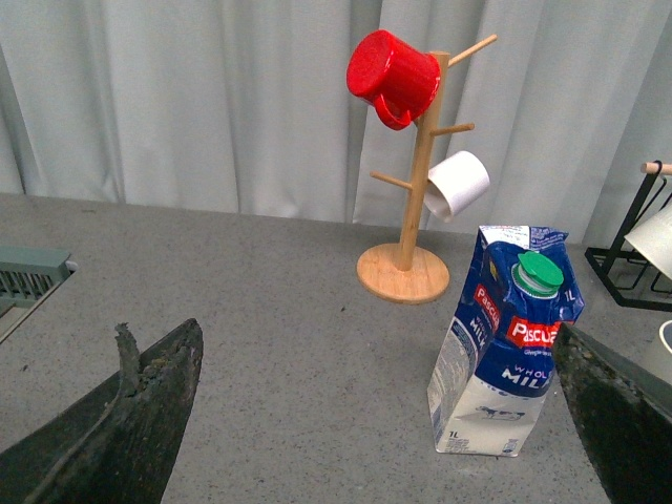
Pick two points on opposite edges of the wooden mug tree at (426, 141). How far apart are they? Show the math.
Real span ≈ 29.5 cm
Opposite edges: (395, 301), (444, 52)
Span in pixels = sqrt((444 - 395)^2 + (301 - 52)^2) = 254 px
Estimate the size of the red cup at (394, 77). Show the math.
Real span ≈ 9.4 cm
Opposite edges: (359, 43), (427, 108)
Span in pixels = sqrt((427 - 359)^2 + (108 - 43)^2) = 94 px
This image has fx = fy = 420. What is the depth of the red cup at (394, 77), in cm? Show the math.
Depth = focal length * real span / span in pixels = 420 * 9.4 / 94 = 42.0 cm
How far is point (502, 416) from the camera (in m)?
0.333
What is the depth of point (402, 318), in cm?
52.6
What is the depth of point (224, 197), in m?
0.717
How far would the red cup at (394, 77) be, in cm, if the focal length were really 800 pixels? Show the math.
Depth = focal length * real span / span in pixels = 800 * 9.4 / 94 = 80.0 cm
